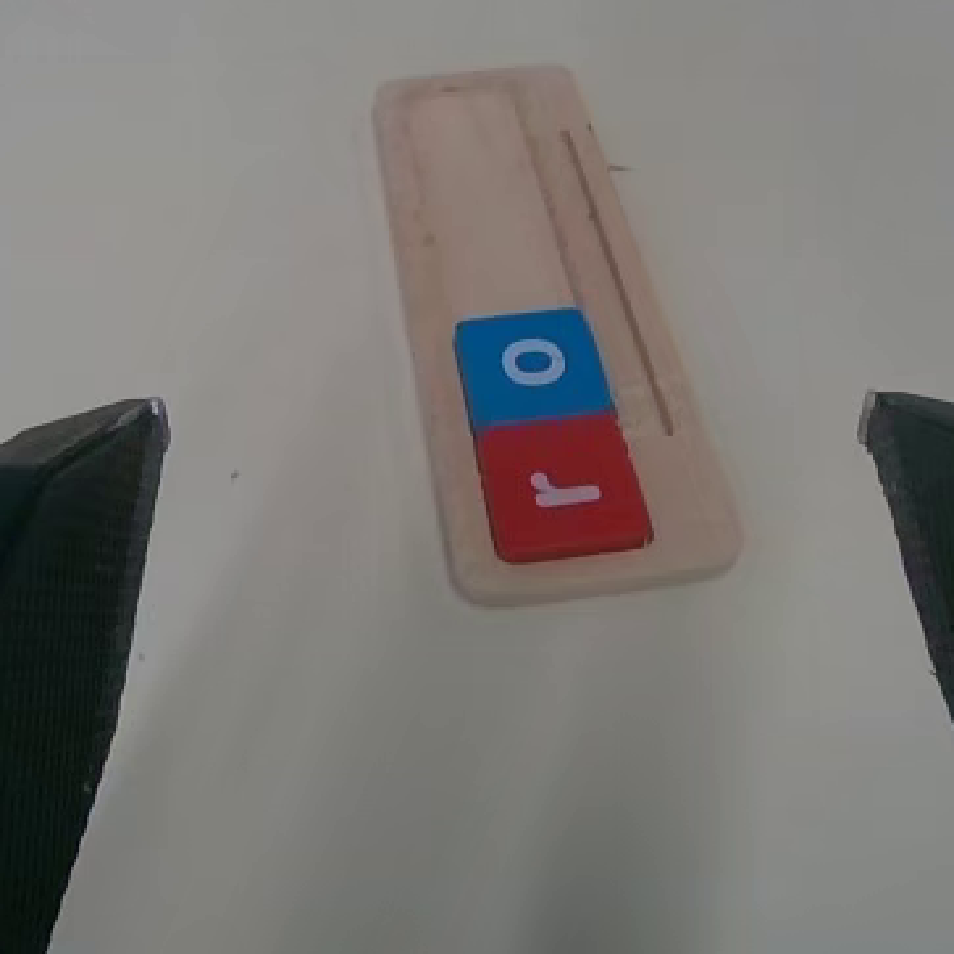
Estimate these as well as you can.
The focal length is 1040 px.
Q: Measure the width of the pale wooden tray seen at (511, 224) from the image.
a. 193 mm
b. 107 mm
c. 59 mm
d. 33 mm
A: c.
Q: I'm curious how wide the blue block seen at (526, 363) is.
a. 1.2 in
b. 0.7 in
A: a.
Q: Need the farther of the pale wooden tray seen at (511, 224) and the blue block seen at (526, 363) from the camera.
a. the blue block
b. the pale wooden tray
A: b.
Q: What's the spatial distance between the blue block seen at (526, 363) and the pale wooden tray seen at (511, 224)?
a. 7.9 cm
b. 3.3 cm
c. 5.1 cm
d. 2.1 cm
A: c.
